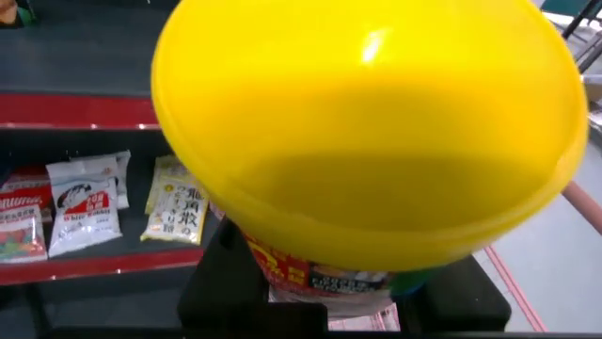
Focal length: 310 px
**Find the distance between the spot at 159,259 and the spot at 175,255.
A) 3.5 centimetres
B) 2.2 centimetres**
A) 3.5 centimetres

**Find the distance between the spot at 58,222 and the spot at 102,220.
A) 8.2 centimetres
B) 5.7 centimetres**
A) 8.2 centimetres

**Find the distance between the spot at 121,312 and the spot at 12,296.
A) 51.5 centimetres
B) 31.1 centimetres
C) 85.2 centimetres**
B) 31.1 centimetres

**Quick one: depth of the spot at 58,222?
A) 63.8 centimetres
B) 45.2 centimetres**
A) 63.8 centimetres

**What depth would a depth sensor at the camera report for the spot at 121,312?
A) 89.5 centimetres
B) 160.9 centimetres**
A) 89.5 centimetres

